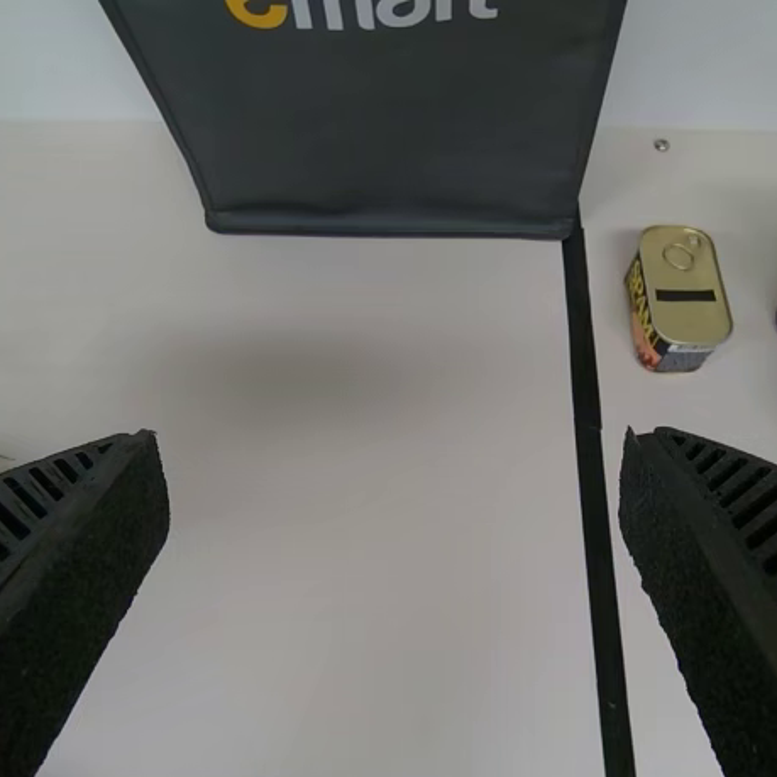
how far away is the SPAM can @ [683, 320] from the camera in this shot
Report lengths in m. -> 0.45 metres.
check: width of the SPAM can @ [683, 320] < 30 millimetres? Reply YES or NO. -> NO
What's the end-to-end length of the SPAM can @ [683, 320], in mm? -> around 109 millimetres
